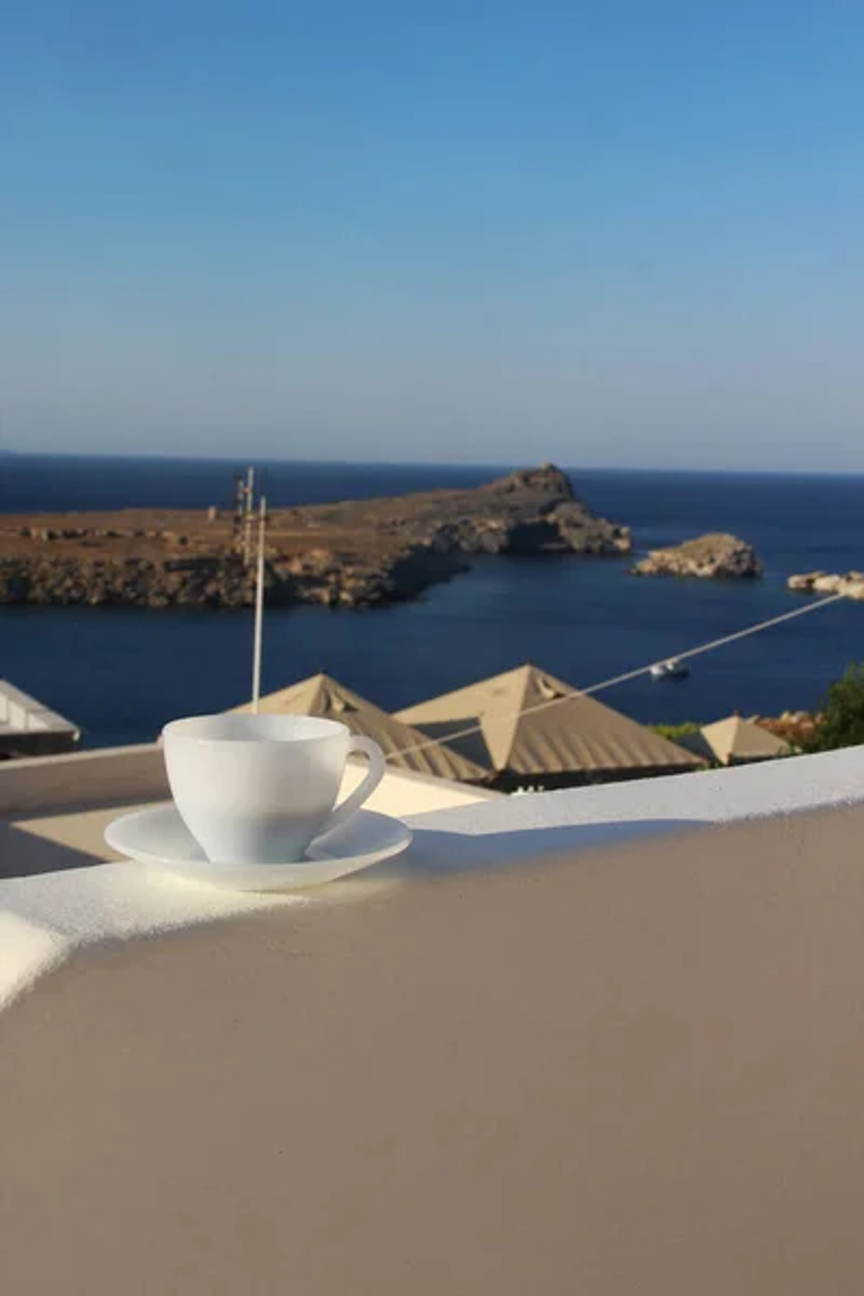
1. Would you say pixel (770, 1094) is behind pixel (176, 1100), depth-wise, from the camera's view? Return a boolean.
true
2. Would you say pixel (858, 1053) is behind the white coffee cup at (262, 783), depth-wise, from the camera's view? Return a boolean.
true
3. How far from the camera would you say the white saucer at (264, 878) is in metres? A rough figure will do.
About 1.2m.
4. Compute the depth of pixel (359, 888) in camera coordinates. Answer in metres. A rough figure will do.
The camera is 1.3m from pixel (359, 888).
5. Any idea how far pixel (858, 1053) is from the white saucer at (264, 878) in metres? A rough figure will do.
Approximately 0.5m.
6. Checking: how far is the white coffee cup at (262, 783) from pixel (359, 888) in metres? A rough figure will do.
I'd say 0.1m.
